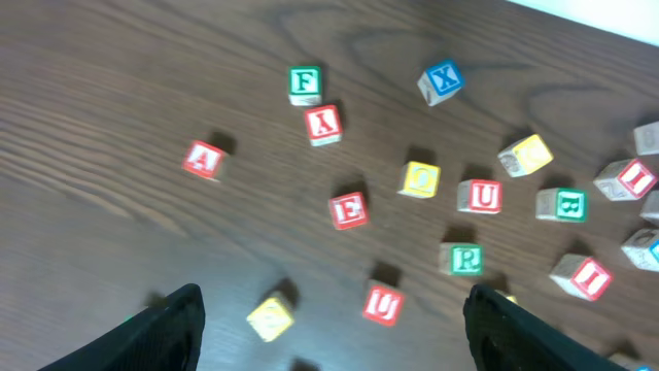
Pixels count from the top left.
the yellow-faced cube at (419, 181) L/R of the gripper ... Right.
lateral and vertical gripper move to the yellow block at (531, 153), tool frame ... Right by 193mm, down by 41mm.
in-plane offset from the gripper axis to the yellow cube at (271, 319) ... Left by 55mm, down by 173mm.
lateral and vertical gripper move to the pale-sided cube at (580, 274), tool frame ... Right by 233mm, down by 140mm.
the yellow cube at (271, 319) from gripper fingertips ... 235mm.
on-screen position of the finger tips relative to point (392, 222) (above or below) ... Below.
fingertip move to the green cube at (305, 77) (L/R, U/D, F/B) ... Left by 26mm, up by 23mm, forward by 270mm.
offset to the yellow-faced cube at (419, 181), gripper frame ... Right by 83mm, down by 65mm, forward by 217mm.
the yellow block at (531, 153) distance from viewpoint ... 321mm.
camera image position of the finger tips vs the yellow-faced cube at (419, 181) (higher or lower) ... Lower.
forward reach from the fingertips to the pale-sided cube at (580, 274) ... 172mm.
